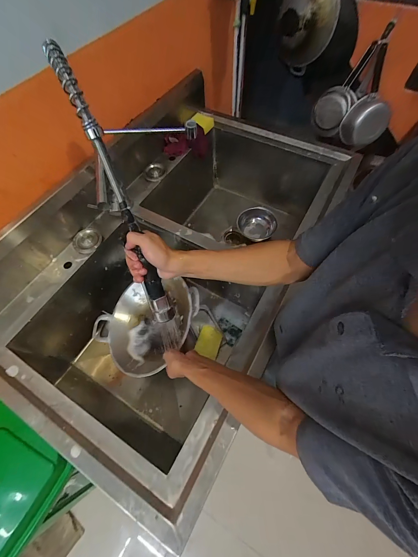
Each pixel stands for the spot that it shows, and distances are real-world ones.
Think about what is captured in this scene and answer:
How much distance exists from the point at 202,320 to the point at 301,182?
0.743m

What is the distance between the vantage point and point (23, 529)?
0.564 m

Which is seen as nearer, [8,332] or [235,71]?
[8,332]

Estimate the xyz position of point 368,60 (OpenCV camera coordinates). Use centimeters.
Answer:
(63.2, -86.7, 95.1)

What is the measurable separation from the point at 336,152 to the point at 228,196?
0.492 meters

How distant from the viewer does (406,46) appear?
915mm

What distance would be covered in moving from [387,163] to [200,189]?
1.019 metres

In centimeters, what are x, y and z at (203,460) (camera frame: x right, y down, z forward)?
(-1.0, 35.9, 47.2)

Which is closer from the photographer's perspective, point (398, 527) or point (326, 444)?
point (398, 527)

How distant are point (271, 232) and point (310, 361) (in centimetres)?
79.7

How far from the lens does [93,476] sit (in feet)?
1.536

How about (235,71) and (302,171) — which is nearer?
(302,171)

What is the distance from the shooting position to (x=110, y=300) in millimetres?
881

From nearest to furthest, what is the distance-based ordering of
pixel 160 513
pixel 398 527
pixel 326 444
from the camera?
pixel 398 527 → pixel 326 444 → pixel 160 513

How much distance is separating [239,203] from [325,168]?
41.3 centimetres

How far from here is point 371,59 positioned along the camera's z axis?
0.947 metres

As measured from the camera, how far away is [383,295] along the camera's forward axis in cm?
23.4

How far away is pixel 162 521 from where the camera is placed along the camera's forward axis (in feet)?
1.441

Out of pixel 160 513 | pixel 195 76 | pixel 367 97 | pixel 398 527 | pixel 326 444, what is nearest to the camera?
pixel 398 527

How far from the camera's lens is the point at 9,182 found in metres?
0.586

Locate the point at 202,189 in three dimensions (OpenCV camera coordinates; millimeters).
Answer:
(-31, -449, 1213)

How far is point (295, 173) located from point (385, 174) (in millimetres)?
845

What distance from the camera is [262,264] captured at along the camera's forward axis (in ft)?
1.449
